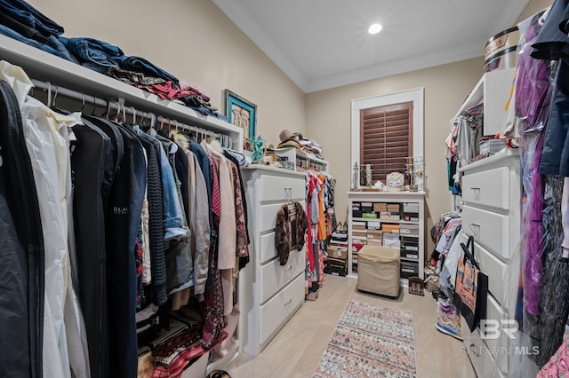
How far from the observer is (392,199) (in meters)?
2.90

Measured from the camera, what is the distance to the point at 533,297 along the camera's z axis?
855mm

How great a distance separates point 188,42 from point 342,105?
2381 millimetres

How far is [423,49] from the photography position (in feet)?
9.23

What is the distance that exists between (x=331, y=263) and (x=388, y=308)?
3.35 ft

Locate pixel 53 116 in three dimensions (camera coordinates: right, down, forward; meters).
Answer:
(-0.65, -0.20, 0.65)

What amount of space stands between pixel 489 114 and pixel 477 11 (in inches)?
64.9

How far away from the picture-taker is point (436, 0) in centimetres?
206

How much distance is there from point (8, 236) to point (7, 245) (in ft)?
0.06

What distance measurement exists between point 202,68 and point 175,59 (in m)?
0.25

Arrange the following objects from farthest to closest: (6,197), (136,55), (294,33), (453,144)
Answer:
1. (294,33)
2. (453,144)
3. (136,55)
4. (6,197)

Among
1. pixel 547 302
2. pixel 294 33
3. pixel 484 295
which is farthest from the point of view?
pixel 294 33

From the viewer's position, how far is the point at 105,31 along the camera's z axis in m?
1.28

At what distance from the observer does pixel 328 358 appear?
159 centimetres

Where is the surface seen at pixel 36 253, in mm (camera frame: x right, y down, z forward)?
(-595, 155, 550)

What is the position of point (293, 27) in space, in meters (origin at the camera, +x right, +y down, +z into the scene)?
(0.10, -1.71, 2.43)

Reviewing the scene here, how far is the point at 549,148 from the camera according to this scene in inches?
29.2

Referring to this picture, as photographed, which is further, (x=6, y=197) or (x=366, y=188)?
(x=366, y=188)

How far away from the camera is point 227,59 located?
2.13 m

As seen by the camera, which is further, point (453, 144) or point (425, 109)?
point (425, 109)

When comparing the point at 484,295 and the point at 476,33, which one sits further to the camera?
the point at 476,33

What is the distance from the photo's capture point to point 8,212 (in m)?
0.52

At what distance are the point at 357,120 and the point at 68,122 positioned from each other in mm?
3316
